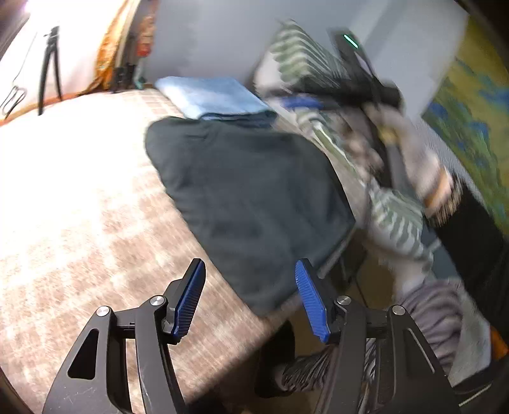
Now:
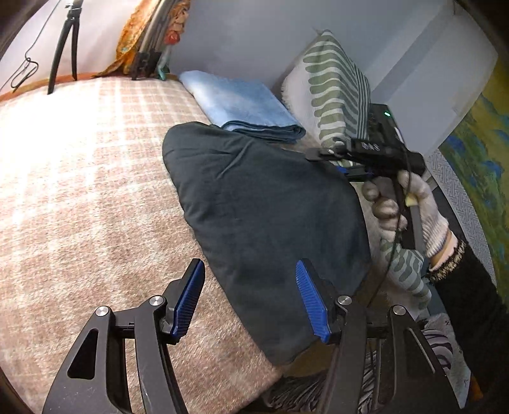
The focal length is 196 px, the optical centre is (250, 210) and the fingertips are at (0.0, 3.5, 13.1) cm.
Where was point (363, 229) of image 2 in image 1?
[338, 187]
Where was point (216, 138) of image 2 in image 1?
[190, 126]
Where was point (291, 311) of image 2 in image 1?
[268, 261]
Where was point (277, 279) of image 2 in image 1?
[253, 234]
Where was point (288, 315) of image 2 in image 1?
[264, 264]
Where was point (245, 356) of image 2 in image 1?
[229, 309]
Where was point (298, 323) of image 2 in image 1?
[276, 271]
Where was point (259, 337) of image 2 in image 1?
[239, 286]
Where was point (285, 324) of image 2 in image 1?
[263, 273]
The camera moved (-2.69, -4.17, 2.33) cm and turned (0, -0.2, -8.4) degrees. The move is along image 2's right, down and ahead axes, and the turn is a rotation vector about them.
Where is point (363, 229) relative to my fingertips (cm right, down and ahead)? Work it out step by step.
Same point in image 1: (338, 187)
Lens distortion: too large to triangulate
Depth ≈ 25.8 cm
Right of the camera ≈ 16.8 cm
Down from the camera ≈ 2.7 cm
From the fingertips = (right, down, depth) − fingertips = (16.8, 2.7, 25.8) − (0.0, 3.5, 13.1) = (16.8, -0.8, 12.7) cm
Between the fingers? no
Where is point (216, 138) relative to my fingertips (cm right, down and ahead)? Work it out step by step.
Same point in image 1: (190, 126)
Lens distortion: too large to triangulate
Depth ≈ 22.3 cm
Right of the camera ≈ -4.1 cm
Down from the camera ≈ -8.8 cm
From the fingertips = (right, down, depth) − fingertips = (-4.1, -8.8, 22.3) − (0.0, 3.5, 13.1) = (-4.1, -12.3, 9.2) cm
Between the fingers? no
